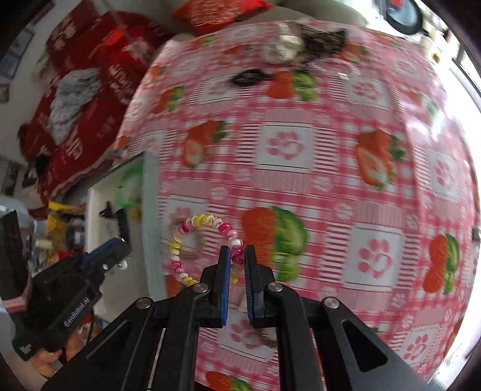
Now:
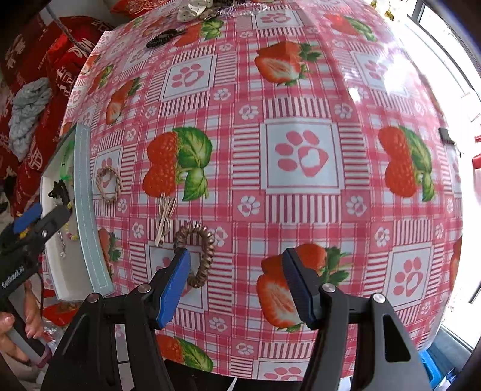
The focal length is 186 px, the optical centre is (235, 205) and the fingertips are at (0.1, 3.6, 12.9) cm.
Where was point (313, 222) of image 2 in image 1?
[369, 310]
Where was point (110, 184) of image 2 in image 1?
[188, 237]
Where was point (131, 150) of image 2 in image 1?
[219, 211]
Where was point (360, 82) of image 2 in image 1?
[429, 190]
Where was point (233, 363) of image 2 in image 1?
out of view
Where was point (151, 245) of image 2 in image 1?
[232, 307]
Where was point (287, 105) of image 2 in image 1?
[375, 212]
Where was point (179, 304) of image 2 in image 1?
[245, 353]
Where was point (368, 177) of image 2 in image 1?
[412, 280]
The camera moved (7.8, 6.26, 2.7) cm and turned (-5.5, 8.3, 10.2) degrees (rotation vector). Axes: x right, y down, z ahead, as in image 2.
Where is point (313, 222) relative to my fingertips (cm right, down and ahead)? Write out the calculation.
Match in image 1: (369, 310)
Lens distortion: too large to triangulate
Depth by eye ≈ 14.6 cm
Right of the camera ≈ 6.5 cm
Down from the camera ≈ 1.4 cm
Offset = (right, down, depth) − fingertips = (6.5, 1.4, 14.6) − (0.1, 3.6, 12.9) = (6.4, -2.2, 1.7) cm
Is that point where the fingertips would close? no
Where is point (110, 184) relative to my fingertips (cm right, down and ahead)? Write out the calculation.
Match in image 1: (188, 237)
Lens distortion: too large to triangulate
Depth by eye ≈ 20.9 cm
Right of the camera ≈ -17.1 cm
Down from the camera ≈ -2.9 cm
Offset = (right, down, depth) − fingertips = (-17.1, -2.9, 20.9) − (0.1, 3.6, 12.9) = (-17.2, -6.5, 8.0) cm
Is that point where the fingertips would close? no
